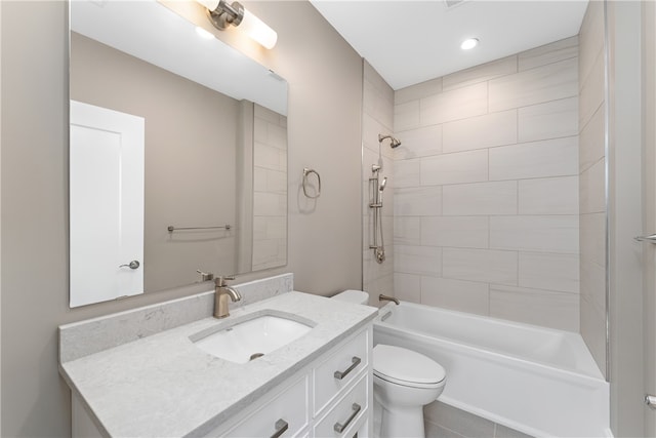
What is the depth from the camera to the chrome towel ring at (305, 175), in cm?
168.1
